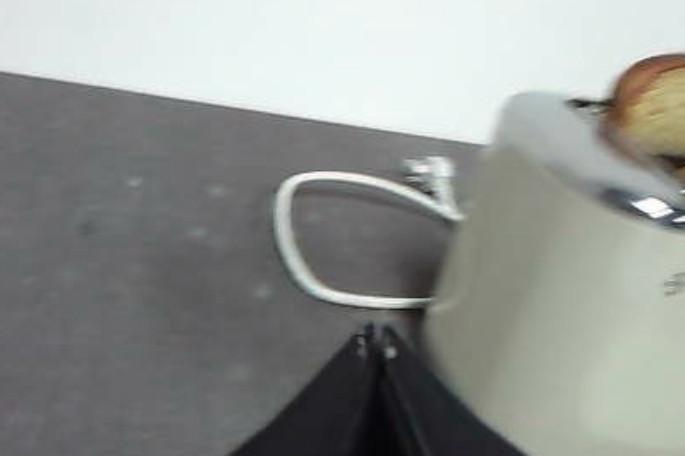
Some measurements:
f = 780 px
Please tell me the depth of the cream toaster as seen from the camera. No need to be exact.
Answer: 14 in
Would you say the cream toaster is left or right of the gripper?
Answer: right
